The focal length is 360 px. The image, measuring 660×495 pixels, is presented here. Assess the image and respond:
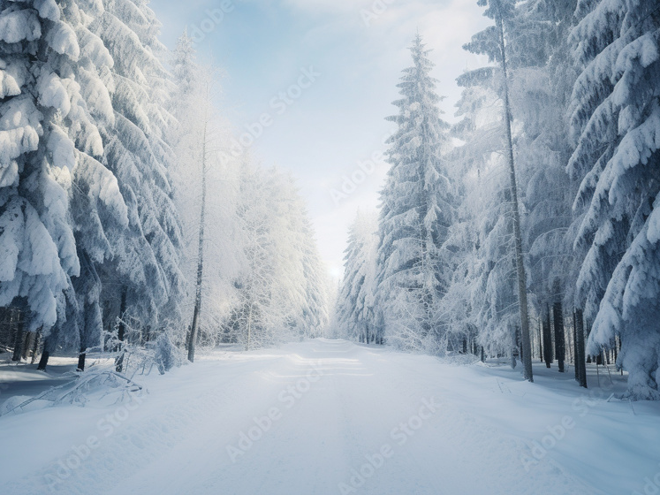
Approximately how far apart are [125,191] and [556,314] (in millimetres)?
18734

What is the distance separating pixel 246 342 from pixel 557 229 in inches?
823

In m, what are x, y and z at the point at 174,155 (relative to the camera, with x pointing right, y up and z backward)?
(-7.04, 4.16, -16.12)

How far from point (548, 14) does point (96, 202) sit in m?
17.3

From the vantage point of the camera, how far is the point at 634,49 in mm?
7849

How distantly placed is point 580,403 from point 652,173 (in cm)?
566

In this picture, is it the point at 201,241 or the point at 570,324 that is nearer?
the point at 201,241

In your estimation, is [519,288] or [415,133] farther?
[415,133]

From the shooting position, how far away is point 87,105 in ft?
33.8

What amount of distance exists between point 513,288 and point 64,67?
1749 cm

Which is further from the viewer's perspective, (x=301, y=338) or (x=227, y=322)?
(x=301, y=338)

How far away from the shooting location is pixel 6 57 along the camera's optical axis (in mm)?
8984

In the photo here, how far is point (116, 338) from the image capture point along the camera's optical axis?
11.1 meters

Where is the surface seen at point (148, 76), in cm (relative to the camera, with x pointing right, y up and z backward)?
(-783, 736, -1535)

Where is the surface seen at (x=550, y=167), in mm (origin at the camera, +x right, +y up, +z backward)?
(8277, 2992, -13814)

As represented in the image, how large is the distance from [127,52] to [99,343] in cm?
1048

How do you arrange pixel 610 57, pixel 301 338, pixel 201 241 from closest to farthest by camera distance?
pixel 610 57 < pixel 201 241 < pixel 301 338

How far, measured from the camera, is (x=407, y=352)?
21.5 metres

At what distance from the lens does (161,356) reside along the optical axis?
12022 millimetres

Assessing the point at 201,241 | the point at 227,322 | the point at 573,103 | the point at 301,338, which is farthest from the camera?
the point at 301,338

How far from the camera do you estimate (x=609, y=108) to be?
8652 millimetres

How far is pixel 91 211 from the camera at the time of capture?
1092 cm

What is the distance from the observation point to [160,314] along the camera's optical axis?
52.7ft
